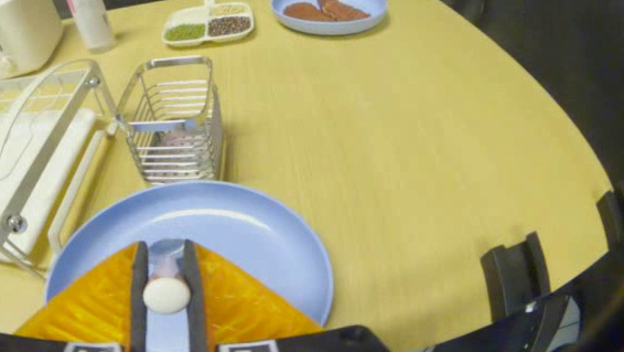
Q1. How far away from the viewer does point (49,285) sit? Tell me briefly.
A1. The z-distance from the camera to point (49,285) is 214 mm.

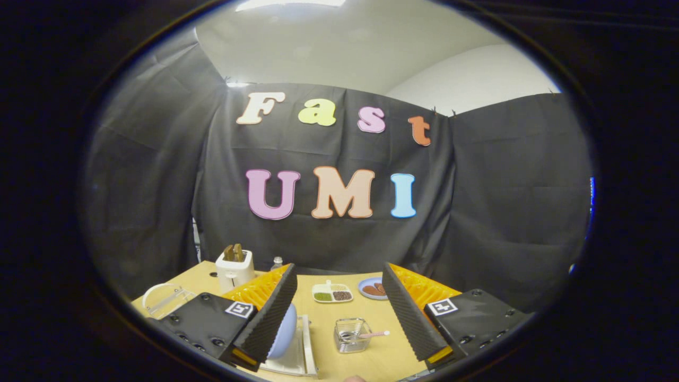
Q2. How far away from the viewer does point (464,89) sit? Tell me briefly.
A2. The z-distance from the camera to point (464,89) is 1046 mm.

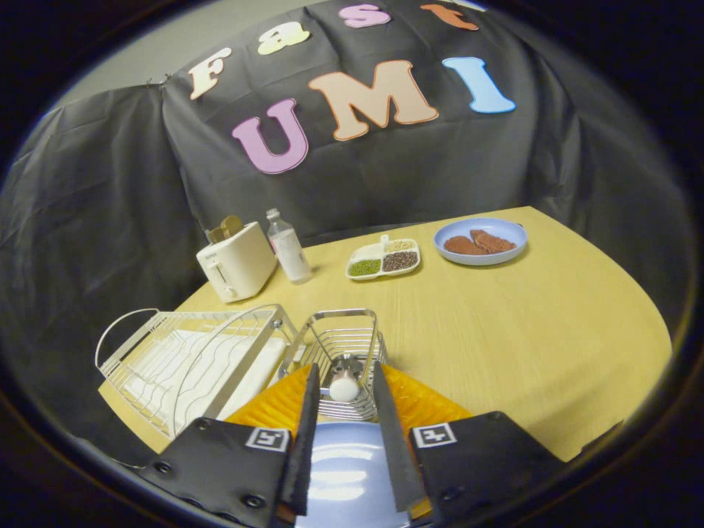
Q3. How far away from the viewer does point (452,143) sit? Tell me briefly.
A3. The z-distance from the camera to point (452,143) is 621 mm.

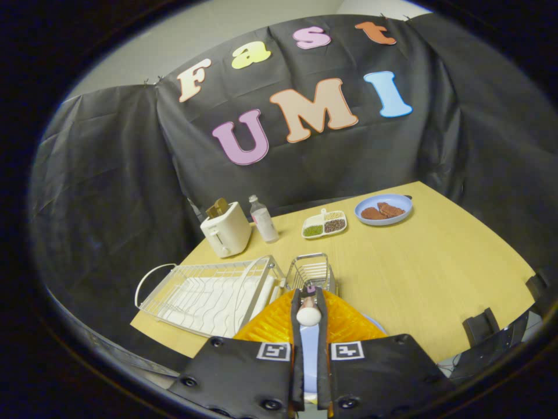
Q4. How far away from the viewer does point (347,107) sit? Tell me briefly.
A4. The z-distance from the camera to point (347,107) is 738 mm.

